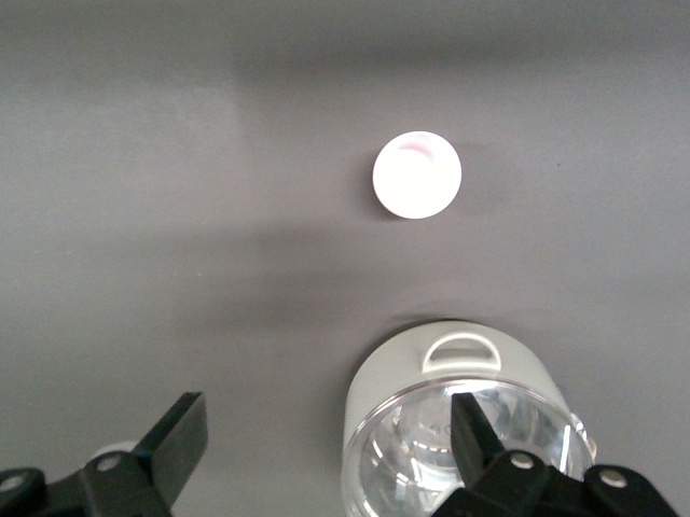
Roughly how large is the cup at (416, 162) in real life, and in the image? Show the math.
Physical size ≈ 8.9 cm
Endpoints: (416, 131), (416, 219)
Size in pixels = 219 − 131 = 88 px
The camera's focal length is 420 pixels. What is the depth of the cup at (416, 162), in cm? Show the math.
Depth = focal length × physical size ÷ size in pixels = 420 × 8.9 ÷ 88 = 42.5 cm
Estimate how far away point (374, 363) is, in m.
0.46
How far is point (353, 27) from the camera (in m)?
0.41
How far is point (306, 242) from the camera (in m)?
0.48
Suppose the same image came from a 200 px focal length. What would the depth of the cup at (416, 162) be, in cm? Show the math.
Depth = focal length × physical size ÷ size in pixels = 200 × 8.9 ÷ 88 = 20.2 cm
